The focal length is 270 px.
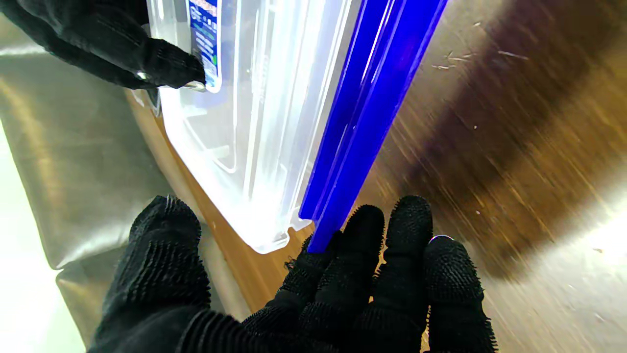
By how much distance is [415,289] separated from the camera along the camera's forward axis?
0.329 feet

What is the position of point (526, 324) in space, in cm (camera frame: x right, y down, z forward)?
(9.9, 6.2, 11.9)

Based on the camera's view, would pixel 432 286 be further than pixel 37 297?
No

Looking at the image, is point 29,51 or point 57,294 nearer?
point 57,294

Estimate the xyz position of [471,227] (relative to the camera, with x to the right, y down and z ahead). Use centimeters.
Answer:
(7.7, 1.9, 12.4)

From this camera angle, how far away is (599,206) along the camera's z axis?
0.09 m

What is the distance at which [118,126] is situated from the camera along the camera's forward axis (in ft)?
1.58

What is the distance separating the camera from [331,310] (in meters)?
0.10

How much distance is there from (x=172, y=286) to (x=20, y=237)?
44.6cm

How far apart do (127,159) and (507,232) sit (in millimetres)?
536

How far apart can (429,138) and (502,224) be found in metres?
0.05

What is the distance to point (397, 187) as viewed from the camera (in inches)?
5.77

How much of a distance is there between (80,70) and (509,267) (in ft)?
2.22

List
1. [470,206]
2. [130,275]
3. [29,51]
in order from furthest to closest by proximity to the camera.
1. [29,51]
2. [470,206]
3. [130,275]

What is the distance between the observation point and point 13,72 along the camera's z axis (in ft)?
1.40

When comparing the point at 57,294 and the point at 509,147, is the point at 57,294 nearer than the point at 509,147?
No

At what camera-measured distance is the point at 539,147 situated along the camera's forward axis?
0.10 metres

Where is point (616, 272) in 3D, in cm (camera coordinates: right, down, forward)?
(10.8, 3.0, 9.1)

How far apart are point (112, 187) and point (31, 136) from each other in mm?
136

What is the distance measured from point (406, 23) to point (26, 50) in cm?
66.3

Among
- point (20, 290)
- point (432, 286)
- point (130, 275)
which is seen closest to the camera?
point (130, 275)

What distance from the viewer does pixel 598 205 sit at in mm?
89

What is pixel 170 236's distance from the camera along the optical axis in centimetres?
8.2
